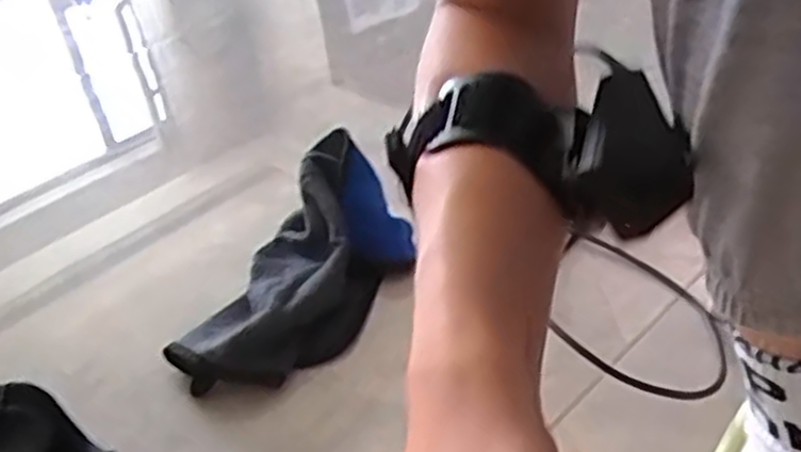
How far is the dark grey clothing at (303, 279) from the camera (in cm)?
59.6
